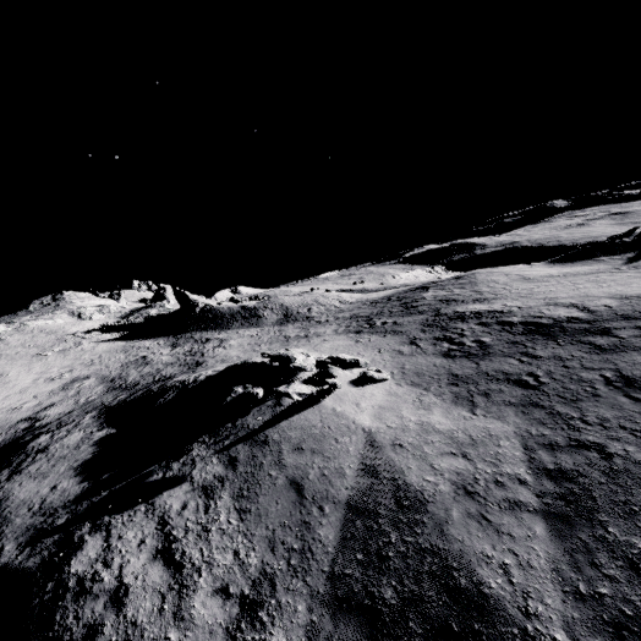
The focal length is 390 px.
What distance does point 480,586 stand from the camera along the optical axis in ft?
22.0

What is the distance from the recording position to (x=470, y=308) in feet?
76.2

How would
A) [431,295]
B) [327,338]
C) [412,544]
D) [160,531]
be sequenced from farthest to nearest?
[431,295] → [327,338] → [160,531] → [412,544]

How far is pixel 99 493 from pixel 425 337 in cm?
1481

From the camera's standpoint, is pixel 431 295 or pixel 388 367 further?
pixel 431 295

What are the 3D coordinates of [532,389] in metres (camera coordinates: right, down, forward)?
(6.41, 2.08, 11.98)

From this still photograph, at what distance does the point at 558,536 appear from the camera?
7236 mm

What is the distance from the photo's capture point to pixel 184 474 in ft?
36.9

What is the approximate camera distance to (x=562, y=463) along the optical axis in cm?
879

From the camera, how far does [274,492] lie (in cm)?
1012

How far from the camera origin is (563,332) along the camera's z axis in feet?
51.3

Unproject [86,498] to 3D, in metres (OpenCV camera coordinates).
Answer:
(-6.47, 4.91, 11.01)

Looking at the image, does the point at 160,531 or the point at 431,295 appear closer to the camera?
the point at 160,531

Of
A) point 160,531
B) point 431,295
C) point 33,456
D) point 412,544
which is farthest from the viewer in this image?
point 431,295

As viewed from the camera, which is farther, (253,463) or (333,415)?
(333,415)

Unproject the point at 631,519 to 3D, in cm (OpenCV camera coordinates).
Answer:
(544, 346, 705)

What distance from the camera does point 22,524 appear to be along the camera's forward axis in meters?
10.5

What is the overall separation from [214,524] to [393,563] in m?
4.28

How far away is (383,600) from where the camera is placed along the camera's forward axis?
277 inches

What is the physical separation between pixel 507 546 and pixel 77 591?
27.2ft

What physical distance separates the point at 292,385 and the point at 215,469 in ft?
10.6

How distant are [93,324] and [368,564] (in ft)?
184

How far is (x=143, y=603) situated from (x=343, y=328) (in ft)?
69.7
